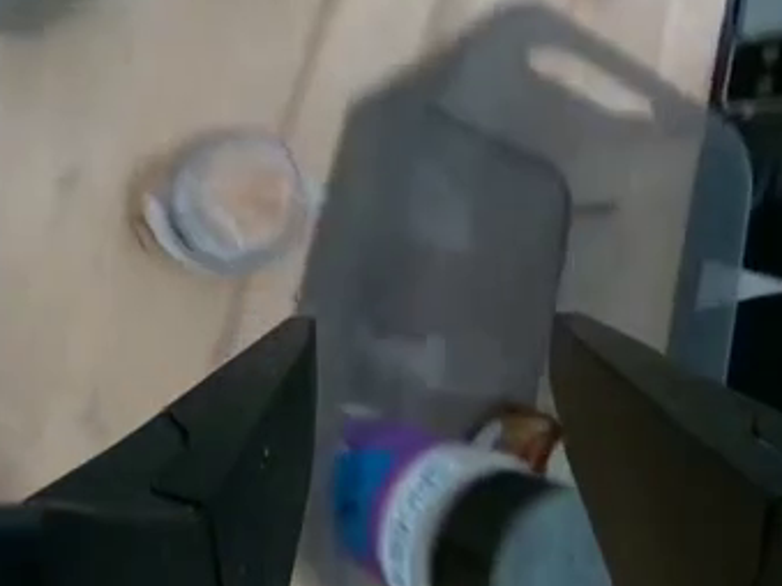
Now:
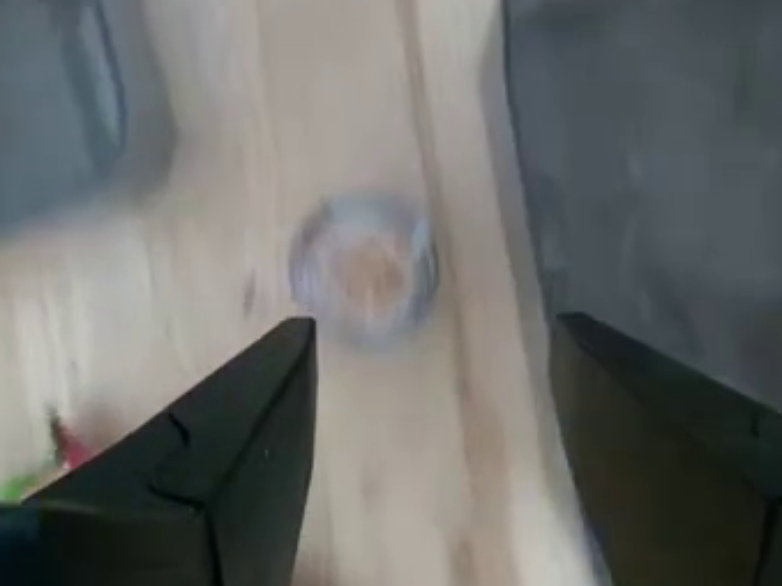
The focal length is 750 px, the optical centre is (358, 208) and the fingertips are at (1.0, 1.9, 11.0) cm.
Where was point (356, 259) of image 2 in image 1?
[256, 177]
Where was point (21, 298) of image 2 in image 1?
out of view
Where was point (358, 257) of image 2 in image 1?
[264, 176]
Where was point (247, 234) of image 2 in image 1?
[102, 121]
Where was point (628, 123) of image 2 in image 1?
[428, 205]
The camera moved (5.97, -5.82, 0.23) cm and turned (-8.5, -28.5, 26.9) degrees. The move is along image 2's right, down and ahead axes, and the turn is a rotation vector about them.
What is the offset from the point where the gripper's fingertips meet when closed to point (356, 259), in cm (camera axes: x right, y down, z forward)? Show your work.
In image 1: (256, 177)
Lens distortion: small
Without the rotation = (256, 177) rotated by (8.5, 28.5, -26.9) degrees = (598, 23)
Shift in x = 598 − 356 = 242 px
Pixels from centre = 598 − 358 = 240 px
Depth = (focal length × move right − pixels from centre × move ahead) ÷ shift = (750 × 5.97 − 240 × 0.23) ÷ 242 = (4477.5 − 55.2) ÷ 242 = 4422.3 ÷ 242 = 18.3 cm
Right of the camera = (x − centre x) × depth ÷ focal length = (356 − 358) × 18.3 ÷ 750 = 0.0 cm
Down from the camera = (y − centre y) × depth ÷ focal length = (259 − 208) × 18.3 ÷ 750 = 1.2 cm
From the fingertips = (right, down, depth) − fingertips = (0.0, 1.2, 18.3) − (1.0, 1.9, 11.0) = (-1.0, -0.7, 7.3) cm
Between the fingers? no
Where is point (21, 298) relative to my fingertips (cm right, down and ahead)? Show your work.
In image 1: out of view, so can't triangulate
Estimated depth ≈ 24.0 cm
Right of the camera = (x − centre x) × depth ÷ focal length = (21 − 358) × 24.0 ÷ 750 = -10.8 cm
Down from the camera = (y − centre y) × depth ÷ focal length = (298 − 208) × 24.0 ÷ 750 = 2.9 cm
From the fingertips = (right, down, depth) − fingertips = (-10.8, 2.9, 24.0) − (1.0, 1.9, 11.0) = (-11.8, 1.0, 13.0) cm
Between the fingers? no
